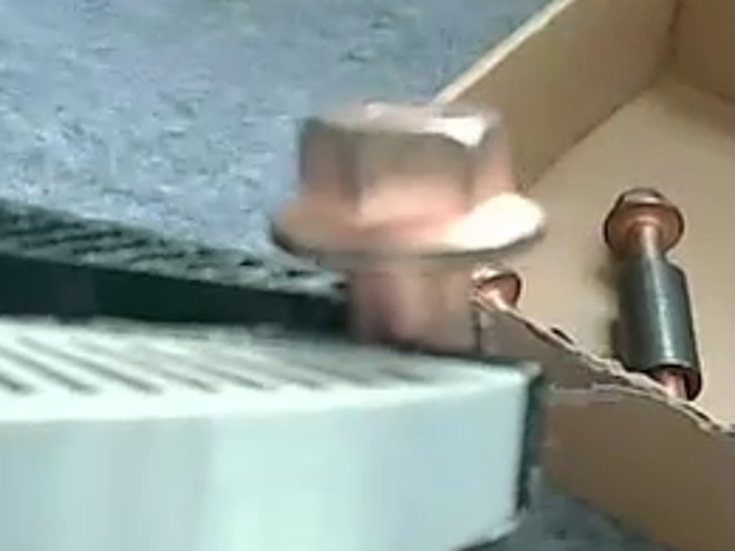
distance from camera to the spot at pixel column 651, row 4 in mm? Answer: 365 mm
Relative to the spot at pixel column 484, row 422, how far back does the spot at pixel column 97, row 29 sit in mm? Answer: 317 mm
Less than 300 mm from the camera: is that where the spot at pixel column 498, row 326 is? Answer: Yes
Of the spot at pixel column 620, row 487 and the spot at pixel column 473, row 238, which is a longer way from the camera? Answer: The spot at pixel column 620, row 487
